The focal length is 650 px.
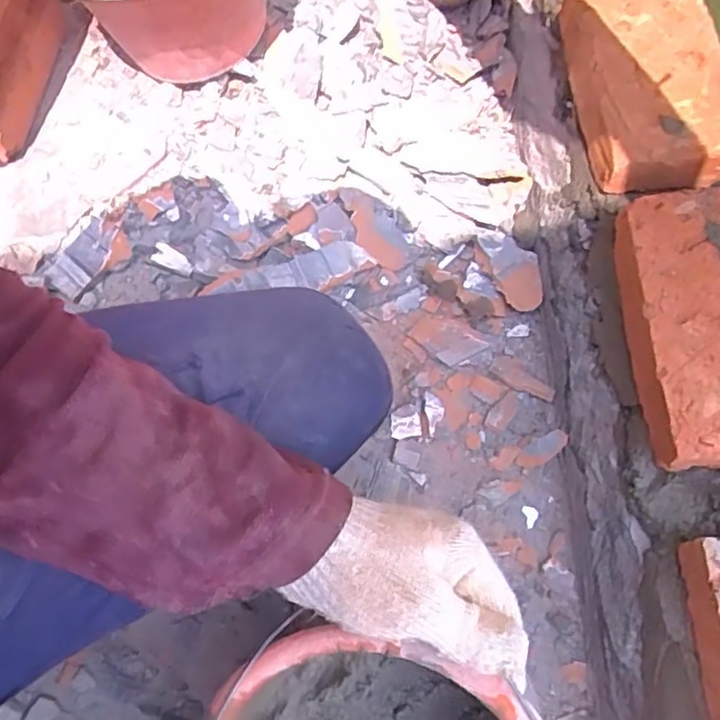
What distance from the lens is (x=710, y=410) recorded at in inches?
16.32

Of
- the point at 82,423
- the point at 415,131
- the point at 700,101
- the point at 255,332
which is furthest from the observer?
the point at 415,131

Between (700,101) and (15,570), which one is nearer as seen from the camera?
(15,570)

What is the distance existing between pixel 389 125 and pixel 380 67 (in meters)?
0.083

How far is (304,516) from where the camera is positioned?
0.298 meters

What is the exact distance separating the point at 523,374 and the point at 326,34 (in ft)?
1.446

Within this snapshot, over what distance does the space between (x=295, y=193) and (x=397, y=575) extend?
0.456m

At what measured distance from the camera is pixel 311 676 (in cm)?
39.4

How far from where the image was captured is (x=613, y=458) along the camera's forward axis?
492 millimetres

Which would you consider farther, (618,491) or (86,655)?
(86,655)

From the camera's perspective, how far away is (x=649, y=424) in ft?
1.498

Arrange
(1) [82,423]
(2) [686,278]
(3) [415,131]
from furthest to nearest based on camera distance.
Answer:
(3) [415,131] > (2) [686,278] > (1) [82,423]

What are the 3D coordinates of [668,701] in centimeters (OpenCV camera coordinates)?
(20.0, 22.1, 42.1)

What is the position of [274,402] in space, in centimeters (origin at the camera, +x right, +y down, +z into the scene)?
(-4.7, 2.3, 35.4)

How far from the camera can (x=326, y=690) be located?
0.391m

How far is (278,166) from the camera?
68.9 cm

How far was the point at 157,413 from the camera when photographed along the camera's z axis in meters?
0.299

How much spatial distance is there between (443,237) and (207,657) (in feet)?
1.425

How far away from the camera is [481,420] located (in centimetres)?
59.1

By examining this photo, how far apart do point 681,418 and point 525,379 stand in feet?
0.621

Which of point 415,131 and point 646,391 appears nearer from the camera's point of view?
point 646,391

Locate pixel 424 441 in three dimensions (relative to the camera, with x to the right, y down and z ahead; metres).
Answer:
(0.058, 0.073, 0.584)

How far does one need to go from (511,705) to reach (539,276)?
1.303 feet
